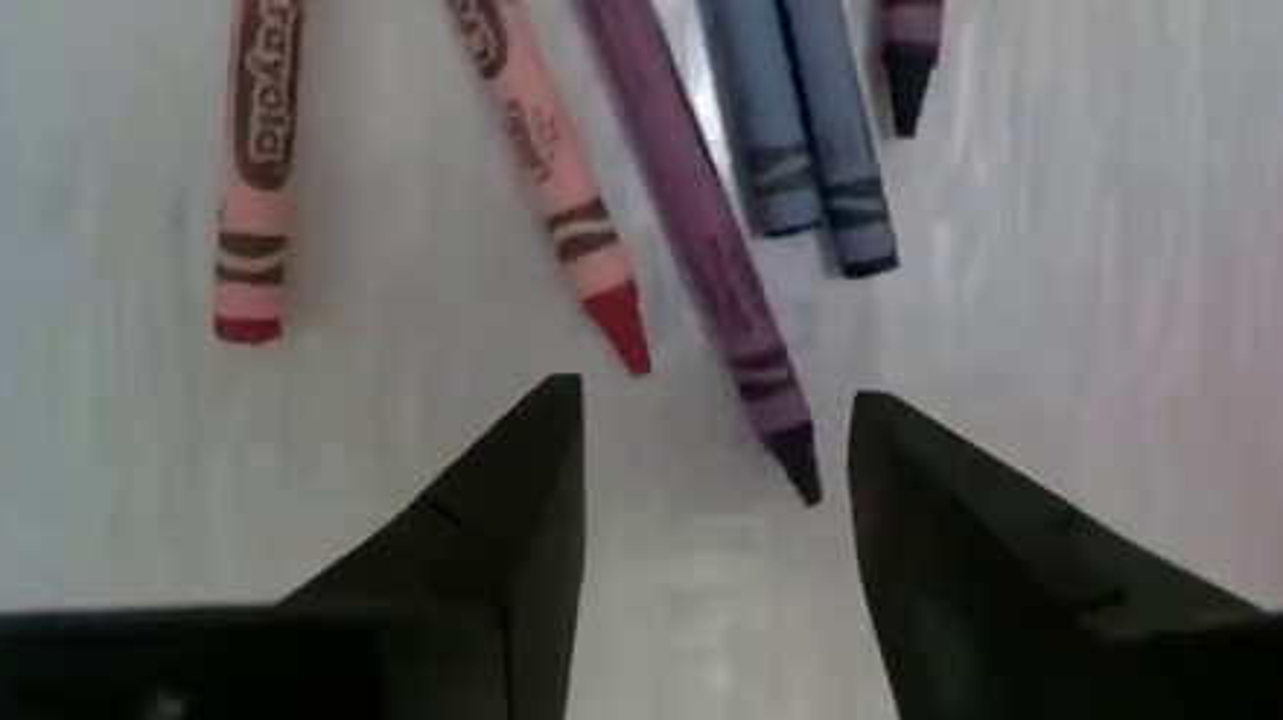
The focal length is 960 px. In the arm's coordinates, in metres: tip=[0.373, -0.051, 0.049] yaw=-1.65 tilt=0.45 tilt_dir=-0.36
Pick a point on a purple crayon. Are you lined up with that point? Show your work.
Purple crayon: at (677, 176)
Where the gripper would land: (659, 406)
Offset right in the image ≈ 0.000 m
Offset up in the image ≈ 0.034 m
Image right, in the arm's axes = (cos(yaw), sin(yaw)) = (cos(-1.65), sin(-1.65)) = (-0.079, -0.997)
Image up, in the arm's axes = (-sin(yaw), cos(yaw)) = (0.997, -0.079)
Move = offset right × image right + offset up × image up = 0.000 × (-0.079, -0.997) + 0.034 × (0.997, -0.079) = (0.034, -0.003) m
New position = tip + move = (0.373, -0.051) + (0.034, -0.003) = (0.407, -0.054) m
Length of the move = √(0.034² + (-0.003)²) = 0.034 m
Lined up (within 0.02 m)? 0.034 ≥ 0.02, so no
